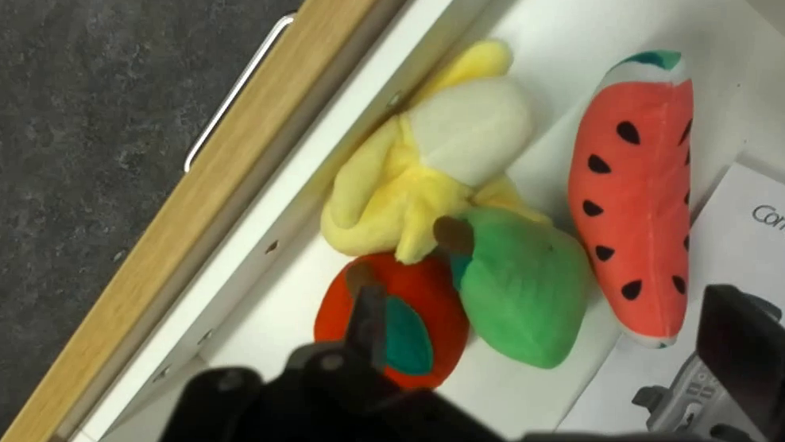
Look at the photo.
check: width of the watermelon toy seen at column 632, row 147 < 0.1 meters?
a. No
b. Yes
=> b
Estimate the distance from the camera to the watermelon toy seen at column 632, row 147.
a. 0.41 meters
b. 0.24 meters
=> b
